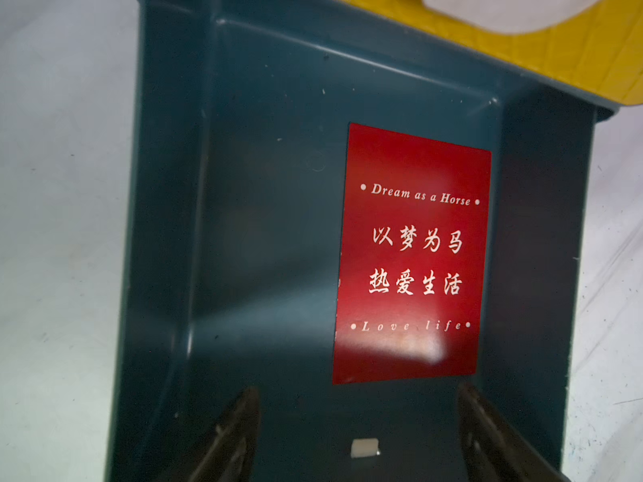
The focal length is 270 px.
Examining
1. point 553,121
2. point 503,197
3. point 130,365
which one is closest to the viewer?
point 130,365

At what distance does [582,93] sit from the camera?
0.096 meters

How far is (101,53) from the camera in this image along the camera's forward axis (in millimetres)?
135

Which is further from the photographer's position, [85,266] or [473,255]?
[473,255]

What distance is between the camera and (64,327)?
0.442ft

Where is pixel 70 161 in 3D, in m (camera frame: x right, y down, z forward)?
(-0.111, -0.033, 0.134)

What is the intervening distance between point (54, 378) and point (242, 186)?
0.379ft

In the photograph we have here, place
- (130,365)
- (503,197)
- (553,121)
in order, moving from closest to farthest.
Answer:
(130,365)
(553,121)
(503,197)

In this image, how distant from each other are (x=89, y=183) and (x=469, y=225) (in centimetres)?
20.3

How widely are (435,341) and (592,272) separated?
147 mm

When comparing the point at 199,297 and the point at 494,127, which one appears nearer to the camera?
the point at 199,297

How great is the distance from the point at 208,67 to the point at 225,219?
0.225ft

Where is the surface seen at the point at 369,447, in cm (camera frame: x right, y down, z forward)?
(2.4, 9.6, 13.2)

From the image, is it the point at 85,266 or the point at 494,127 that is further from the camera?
the point at 494,127

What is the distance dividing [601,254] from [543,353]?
0.127m

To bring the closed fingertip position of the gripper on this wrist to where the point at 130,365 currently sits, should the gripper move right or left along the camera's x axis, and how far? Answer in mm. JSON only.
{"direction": "left", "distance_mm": 69}

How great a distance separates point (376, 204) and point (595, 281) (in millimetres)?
195

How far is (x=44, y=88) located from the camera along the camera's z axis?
13.1 centimetres

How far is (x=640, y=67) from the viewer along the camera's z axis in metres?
0.080

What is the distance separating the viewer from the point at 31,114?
0.131 metres

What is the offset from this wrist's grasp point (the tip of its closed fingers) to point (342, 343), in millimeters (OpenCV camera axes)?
(3, 5, 60)

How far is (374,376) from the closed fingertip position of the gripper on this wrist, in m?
0.072

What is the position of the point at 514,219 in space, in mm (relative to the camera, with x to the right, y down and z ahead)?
(119, -12, 154)

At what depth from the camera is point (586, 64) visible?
0.082 metres

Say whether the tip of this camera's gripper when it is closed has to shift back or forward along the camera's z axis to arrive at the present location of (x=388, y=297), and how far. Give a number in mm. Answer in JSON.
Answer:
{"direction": "forward", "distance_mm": 65}

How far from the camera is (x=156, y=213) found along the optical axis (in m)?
0.100

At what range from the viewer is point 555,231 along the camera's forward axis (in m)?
0.130
